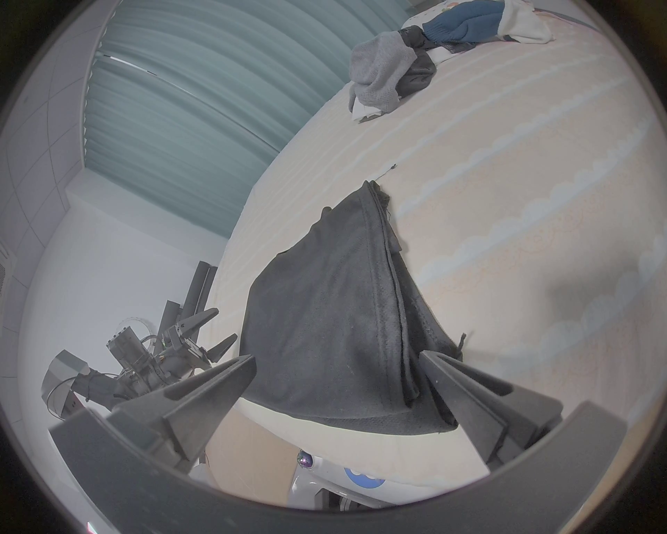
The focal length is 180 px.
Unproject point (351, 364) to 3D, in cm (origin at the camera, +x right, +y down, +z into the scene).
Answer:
(1.3, 6.9, 11.8)

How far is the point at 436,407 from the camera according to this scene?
0.08 m

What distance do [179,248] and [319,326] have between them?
261.5cm

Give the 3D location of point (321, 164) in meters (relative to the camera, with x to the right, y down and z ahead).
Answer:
(-0.026, -0.237, 0.381)

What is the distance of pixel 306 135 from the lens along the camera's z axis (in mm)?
738

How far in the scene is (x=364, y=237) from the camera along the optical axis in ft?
0.54

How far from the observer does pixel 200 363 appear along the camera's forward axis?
0.781 ft

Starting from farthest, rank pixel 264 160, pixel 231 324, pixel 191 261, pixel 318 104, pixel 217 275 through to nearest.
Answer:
pixel 191 261 → pixel 264 160 → pixel 318 104 → pixel 217 275 → pixel 231 324

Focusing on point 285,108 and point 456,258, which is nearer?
point 456,258

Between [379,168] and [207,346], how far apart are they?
767 millimetres

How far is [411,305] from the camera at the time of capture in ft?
0.40

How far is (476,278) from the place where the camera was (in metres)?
0.10

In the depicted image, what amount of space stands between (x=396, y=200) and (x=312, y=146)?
49.6cm

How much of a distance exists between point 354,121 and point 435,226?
0.39 metres

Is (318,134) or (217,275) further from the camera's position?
(217,275)

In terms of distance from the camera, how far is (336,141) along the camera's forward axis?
1.238ft

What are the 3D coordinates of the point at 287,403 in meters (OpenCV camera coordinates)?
(-0.045, 0.134, 0.149)

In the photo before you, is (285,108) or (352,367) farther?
(285,108)

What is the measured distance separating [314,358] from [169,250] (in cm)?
271.2

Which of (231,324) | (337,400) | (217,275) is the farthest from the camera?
(217,275)

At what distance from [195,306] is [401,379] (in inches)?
97.60

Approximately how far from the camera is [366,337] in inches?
4.78

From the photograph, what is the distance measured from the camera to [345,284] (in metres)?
0.16
